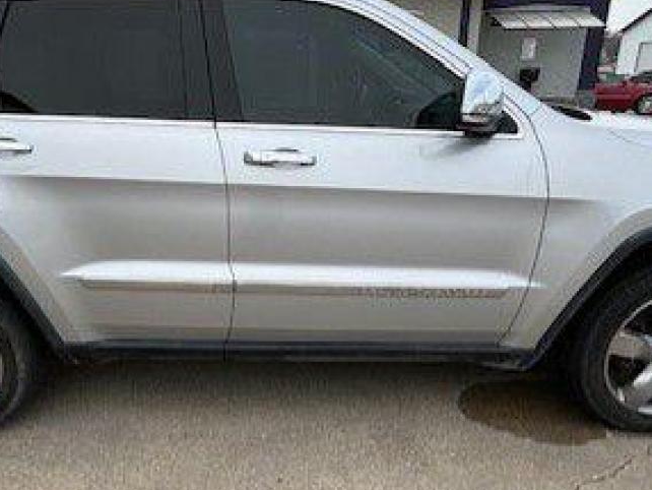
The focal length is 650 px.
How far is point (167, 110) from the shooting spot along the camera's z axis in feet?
8.48

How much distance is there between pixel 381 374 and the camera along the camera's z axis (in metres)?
3.47

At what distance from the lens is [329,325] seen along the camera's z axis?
274 cm

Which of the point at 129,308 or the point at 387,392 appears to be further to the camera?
the point at 387,392

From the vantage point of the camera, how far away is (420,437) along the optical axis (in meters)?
2.91

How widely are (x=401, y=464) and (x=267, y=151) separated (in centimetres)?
141

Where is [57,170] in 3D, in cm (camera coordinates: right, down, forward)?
(-103, -28, 245)

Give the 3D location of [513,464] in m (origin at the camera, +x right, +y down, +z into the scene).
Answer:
(0.79, 0.94, 2.74)

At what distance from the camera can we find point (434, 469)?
2.69 metres

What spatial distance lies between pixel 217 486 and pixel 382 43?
1.89 m

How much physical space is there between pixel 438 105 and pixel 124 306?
1476 mm

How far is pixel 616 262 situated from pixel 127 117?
6.67ft

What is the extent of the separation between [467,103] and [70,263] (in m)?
1.63

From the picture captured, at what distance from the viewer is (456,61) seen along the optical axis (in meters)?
2.73

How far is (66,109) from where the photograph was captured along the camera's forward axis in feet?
8.32

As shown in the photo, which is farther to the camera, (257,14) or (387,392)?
(387,392)

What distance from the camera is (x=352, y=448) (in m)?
2.80

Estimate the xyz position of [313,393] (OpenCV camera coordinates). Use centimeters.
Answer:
(-7, 77, 325)

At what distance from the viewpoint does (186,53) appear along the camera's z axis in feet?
8.71

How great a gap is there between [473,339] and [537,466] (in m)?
0.60
